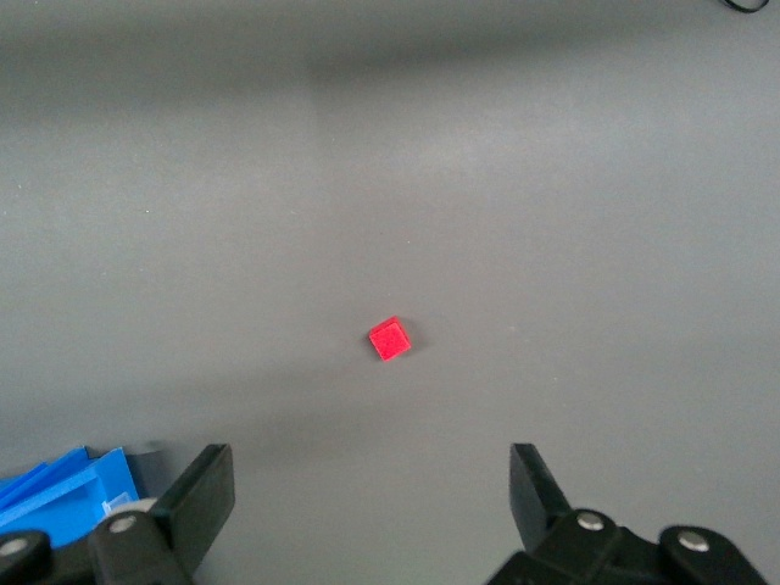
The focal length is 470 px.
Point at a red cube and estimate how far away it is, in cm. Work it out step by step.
Position in the image: (388, 335)
Edge pixels: (381, 323), (398, 355)
Apparent size = √((398 − 381)² + (355 − 323)²) = 36 px
Actual size ≈ 4.4 cm
Depth = focal length × actual size / apparent size = 470 × 4.4 / 36 = 57.4 cm
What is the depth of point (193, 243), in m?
0.559
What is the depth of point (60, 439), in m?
0.594
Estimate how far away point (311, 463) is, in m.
0.603
